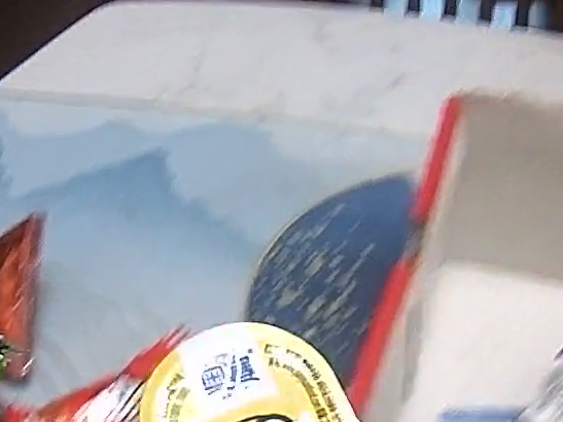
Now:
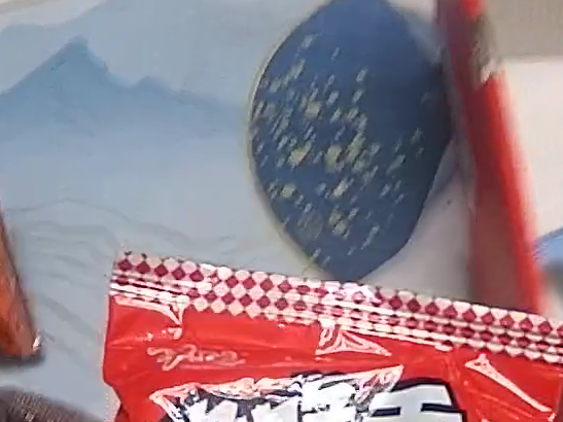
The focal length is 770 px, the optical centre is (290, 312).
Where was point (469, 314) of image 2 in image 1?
moved
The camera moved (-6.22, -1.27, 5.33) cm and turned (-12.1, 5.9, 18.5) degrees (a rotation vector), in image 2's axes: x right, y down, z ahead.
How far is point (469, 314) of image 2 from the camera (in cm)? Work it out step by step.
Same point in image 1: it moved, so can't triangulate
Estimated depth: about 14.2 cm
